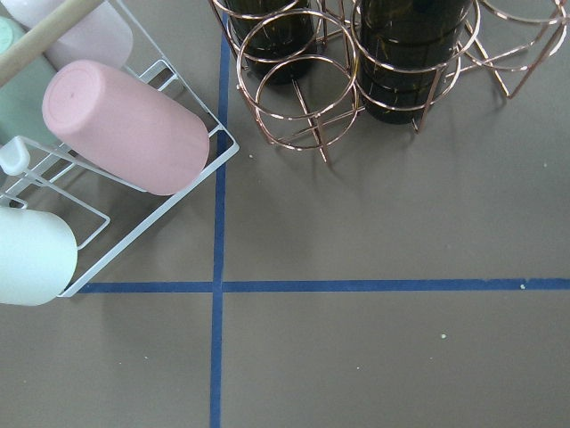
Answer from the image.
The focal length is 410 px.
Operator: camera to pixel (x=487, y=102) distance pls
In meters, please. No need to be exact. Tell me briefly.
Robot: The camera is separated from pixel (x=487, y=102) by 0.38 meters.
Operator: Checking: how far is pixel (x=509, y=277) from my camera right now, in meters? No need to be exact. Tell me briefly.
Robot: Pixel (x=509, y=277) has a depth from the camera of 0.35 meters.
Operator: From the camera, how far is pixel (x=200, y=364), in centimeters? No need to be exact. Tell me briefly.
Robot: Looking through the camera, pixel (x=200, y=364) is about 37 centimeters away.
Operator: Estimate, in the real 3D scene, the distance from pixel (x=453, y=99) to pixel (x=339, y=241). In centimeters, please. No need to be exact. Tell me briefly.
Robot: The vector from pixel (x=453, y=99) to pixel (x=339, y=241) has a length of 17 centimeters.
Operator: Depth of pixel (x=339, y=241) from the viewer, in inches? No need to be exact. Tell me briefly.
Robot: From where the picture was taken, pixel (x=339, y=241) is about 15 inches away.
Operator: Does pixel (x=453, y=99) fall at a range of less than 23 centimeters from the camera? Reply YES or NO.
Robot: NO
